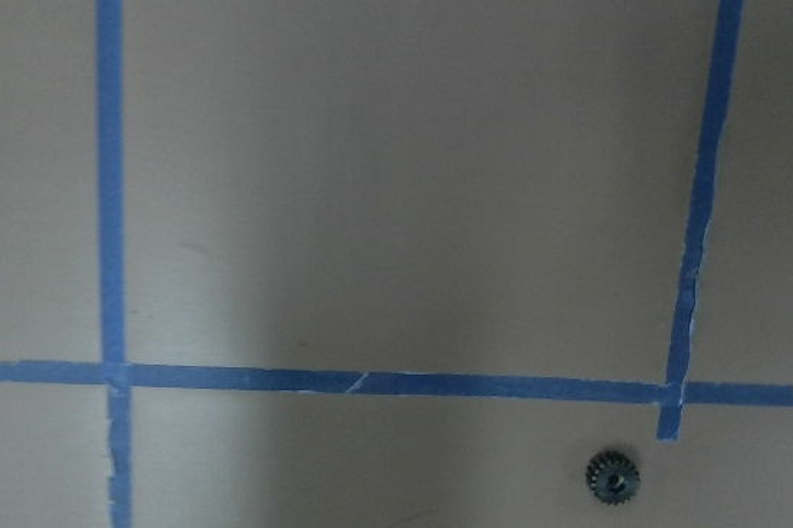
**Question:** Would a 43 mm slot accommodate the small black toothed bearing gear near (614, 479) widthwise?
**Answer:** Yes.

